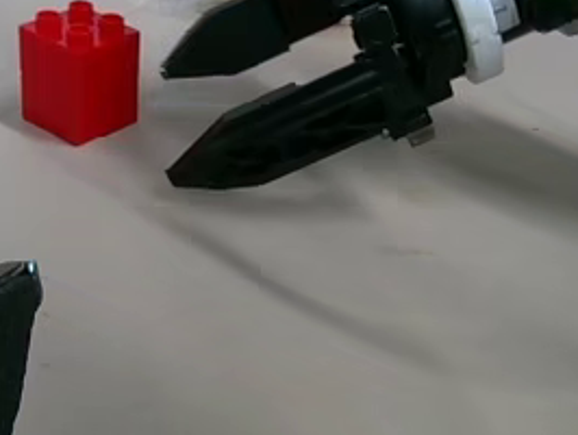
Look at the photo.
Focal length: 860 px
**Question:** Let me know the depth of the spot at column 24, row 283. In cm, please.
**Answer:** Maybe 9.7 cm.

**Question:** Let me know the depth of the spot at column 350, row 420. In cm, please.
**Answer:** Maybe 22.1 cm.

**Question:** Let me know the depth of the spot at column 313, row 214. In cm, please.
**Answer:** Maybe 29.6 cm.

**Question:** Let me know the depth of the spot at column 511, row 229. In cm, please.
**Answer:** Maybe 30.5 cm.

